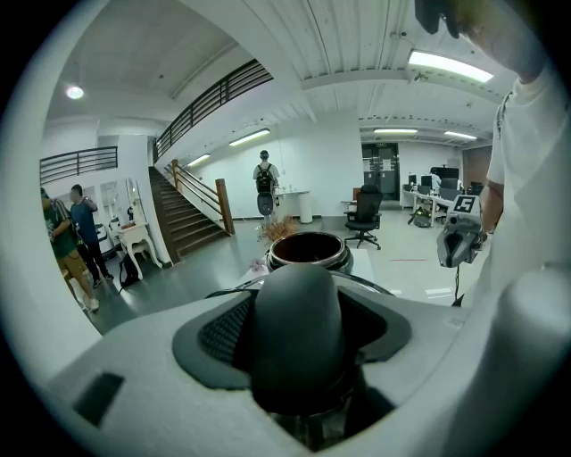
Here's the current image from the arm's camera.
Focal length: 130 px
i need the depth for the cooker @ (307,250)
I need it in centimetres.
Roughly 49.3 cm from the viewpoint.

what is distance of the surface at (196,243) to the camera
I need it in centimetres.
Roughly 230.5 cm.

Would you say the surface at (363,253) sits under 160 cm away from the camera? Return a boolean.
True

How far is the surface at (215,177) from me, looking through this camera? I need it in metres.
Depth: 4.267 m.

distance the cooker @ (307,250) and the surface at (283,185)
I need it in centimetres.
Around 327.4 cm, point to point.

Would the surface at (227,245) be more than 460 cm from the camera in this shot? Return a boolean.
False

